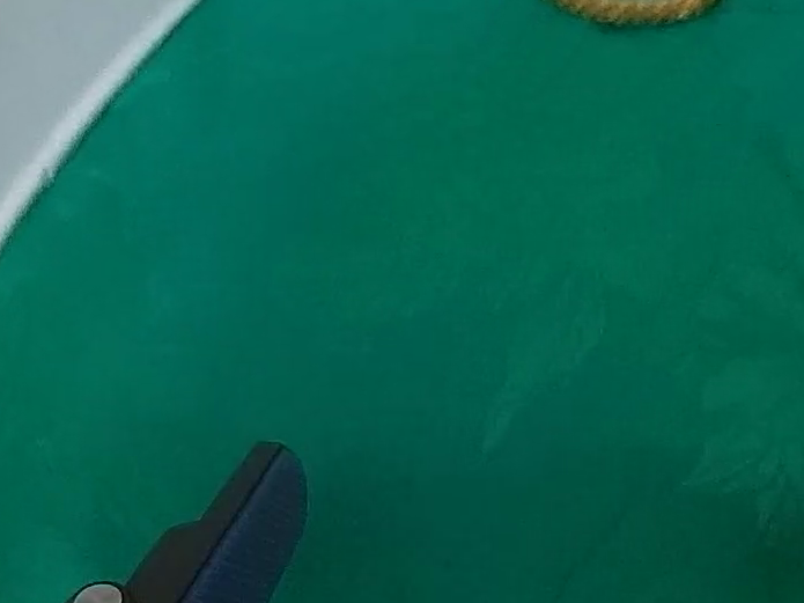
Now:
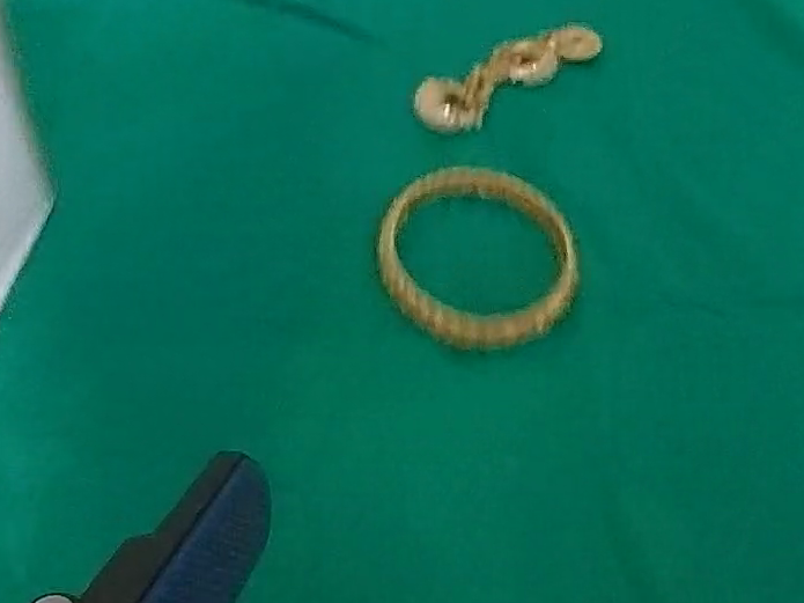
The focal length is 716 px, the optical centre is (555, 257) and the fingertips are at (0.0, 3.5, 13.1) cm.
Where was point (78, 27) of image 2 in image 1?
out of view
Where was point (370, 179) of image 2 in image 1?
out of view
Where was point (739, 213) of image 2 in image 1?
out of view
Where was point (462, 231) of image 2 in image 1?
out of view
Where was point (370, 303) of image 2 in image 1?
[526, 0]
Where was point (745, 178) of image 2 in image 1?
out of view
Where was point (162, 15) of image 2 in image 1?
out of view
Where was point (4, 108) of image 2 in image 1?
out of view
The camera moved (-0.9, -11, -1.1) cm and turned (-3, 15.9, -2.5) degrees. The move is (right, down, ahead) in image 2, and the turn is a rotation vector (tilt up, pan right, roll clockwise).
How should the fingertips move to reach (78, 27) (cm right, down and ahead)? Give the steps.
Same point in image 1: out of view, so can't triangulate
Depth ≈ 24.5 cm
Right of the camera ≈ -20.5 cm
Down from the camera ≈ -9.8 cm
From the fingertips = (right, down, depth) - fingertips = (-20.5, -9.8, 24.5) - (0.0, 3.5, 13.1) = (-20.5, -13.3, 11.4) cm
Between the fingers? no
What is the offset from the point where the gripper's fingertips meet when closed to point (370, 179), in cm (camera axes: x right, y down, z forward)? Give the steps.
Same point in image 1: out of view, so can't triangulate
Depth ≈ 24.2 cm
Right of the camera ≈ -6.4 cm
Down from the camera ≈ -2.7 cm
From the fingertips = (right, down, depth) - fingertips = (-6.4, -2.7, 24.2) - (0.0, 3.5, 13.1) = (-6.4, -6.2, 11.1) cm
Between the fingers? no
